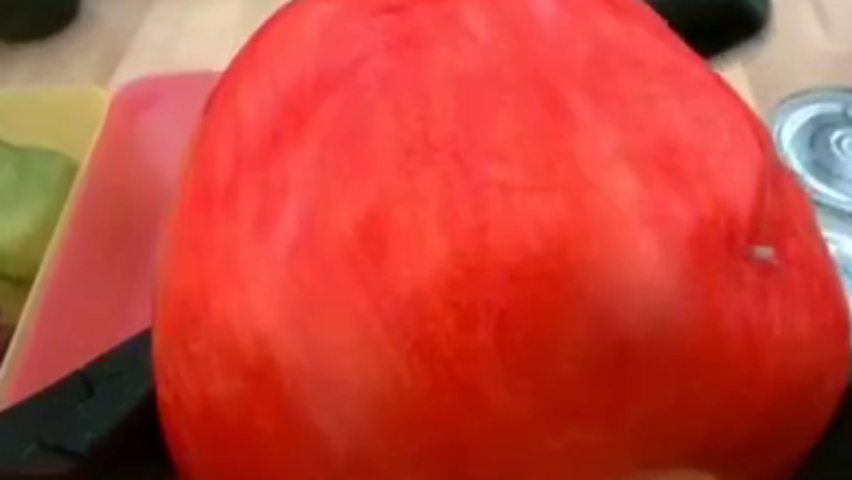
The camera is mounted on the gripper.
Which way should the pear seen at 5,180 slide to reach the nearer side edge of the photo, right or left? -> left
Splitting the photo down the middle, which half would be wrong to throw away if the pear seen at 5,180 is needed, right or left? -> left
